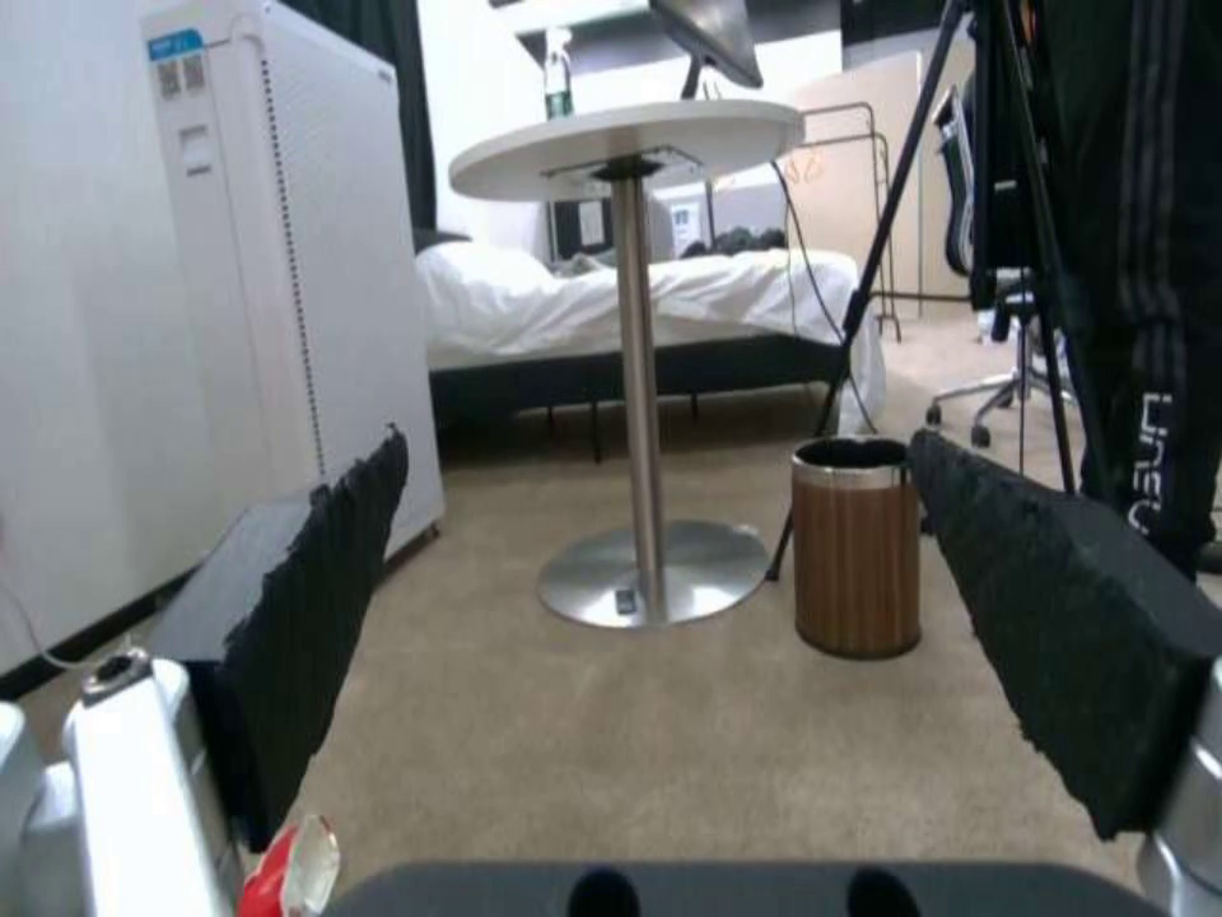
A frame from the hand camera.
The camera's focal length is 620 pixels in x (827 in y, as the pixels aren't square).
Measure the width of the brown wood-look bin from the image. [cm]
20.5 cm
